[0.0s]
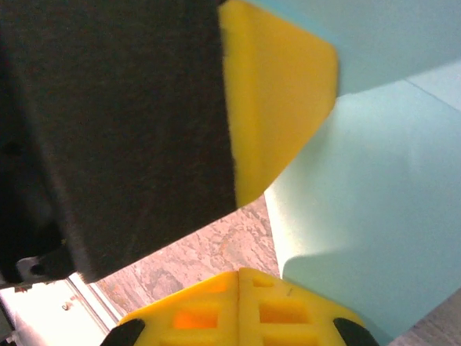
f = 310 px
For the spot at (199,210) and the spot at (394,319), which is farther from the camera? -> spot at (394,319)
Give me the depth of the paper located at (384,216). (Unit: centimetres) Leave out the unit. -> 7.9
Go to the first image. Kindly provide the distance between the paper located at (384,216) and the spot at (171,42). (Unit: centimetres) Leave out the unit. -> 6.7
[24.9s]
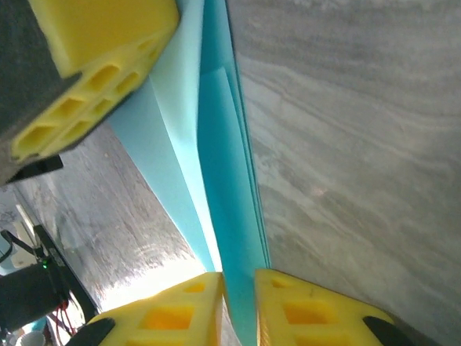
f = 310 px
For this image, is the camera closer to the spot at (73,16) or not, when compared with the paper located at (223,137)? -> Yes.
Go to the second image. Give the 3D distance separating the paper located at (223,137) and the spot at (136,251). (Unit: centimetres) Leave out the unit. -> 11.1
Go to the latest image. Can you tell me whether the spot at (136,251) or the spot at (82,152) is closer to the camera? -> spot at (136,251)
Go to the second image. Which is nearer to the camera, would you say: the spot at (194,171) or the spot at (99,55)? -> spot at (99,55)
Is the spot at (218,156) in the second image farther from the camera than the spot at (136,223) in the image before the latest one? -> Yes.
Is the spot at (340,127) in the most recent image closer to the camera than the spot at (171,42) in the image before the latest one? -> No.
